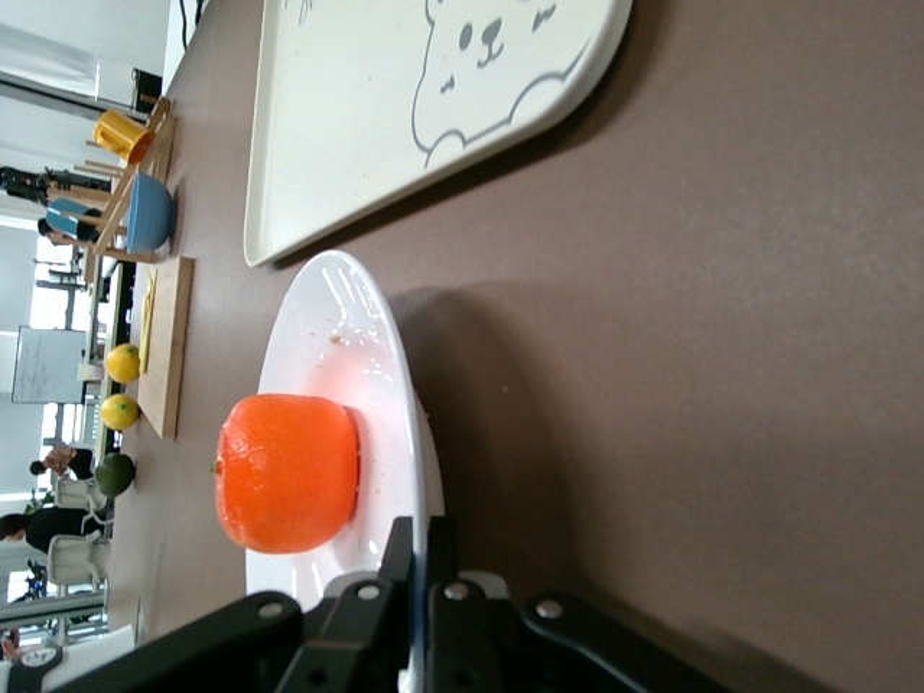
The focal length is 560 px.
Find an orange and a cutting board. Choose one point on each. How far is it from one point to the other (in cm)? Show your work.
Orange: pixel (286, 468), depth: about 22.6 cm
Cutting board: pixel (171, 275), depth: about 77.0 cm
Gap across the image: about 36.8 cm
Depth gap = 77.0 - 22.6 = 54.4 cm
Distance = sqrt(gap across the image^2 + depth gap^2) = sqrt(36.8^2 + 54.4^2) = 65.7 cm
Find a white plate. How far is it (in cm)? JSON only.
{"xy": [335, 347], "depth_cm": 26.7}
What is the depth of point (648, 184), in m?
0.150
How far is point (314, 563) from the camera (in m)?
0.280
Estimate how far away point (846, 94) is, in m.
0.112
